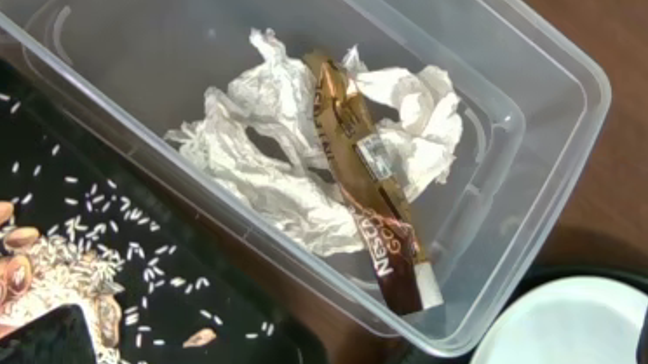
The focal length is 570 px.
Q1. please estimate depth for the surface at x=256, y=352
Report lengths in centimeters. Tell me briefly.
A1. The estimated depth of the surface at x=256, y=352 from the camera is 34.5 centimeters.

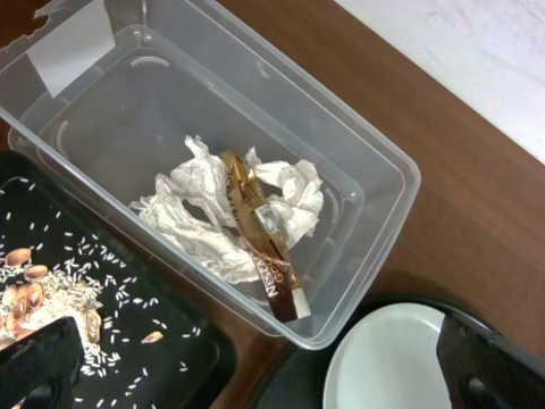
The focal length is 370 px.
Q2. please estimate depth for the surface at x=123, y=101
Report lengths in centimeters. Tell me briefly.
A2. The estimated depth of the surface at x=123, y=101 from the camera is 37.3 centimeters.

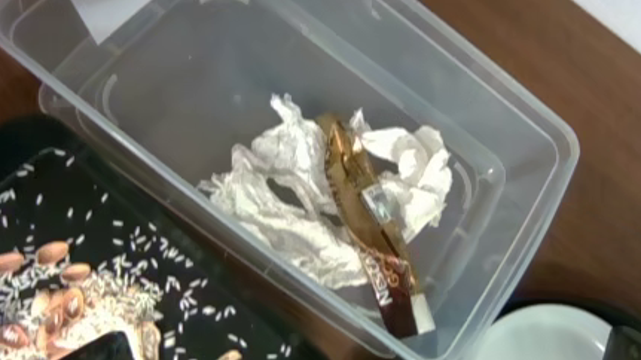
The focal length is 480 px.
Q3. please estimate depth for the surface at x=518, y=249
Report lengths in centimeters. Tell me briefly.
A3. The estimated depth of the surface at x=518, y=249 from the camera is 28.2 centimeters.

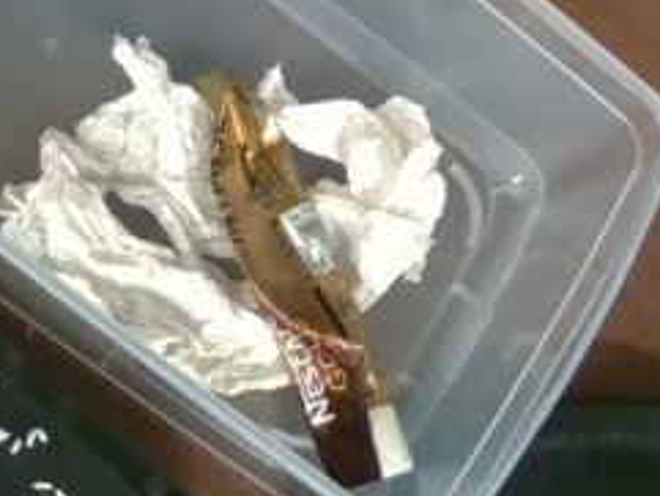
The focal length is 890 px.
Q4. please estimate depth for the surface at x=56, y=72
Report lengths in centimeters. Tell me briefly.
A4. The estimated depth of the surface at x=56, y=72 from the camera is 36.5 centimeters.

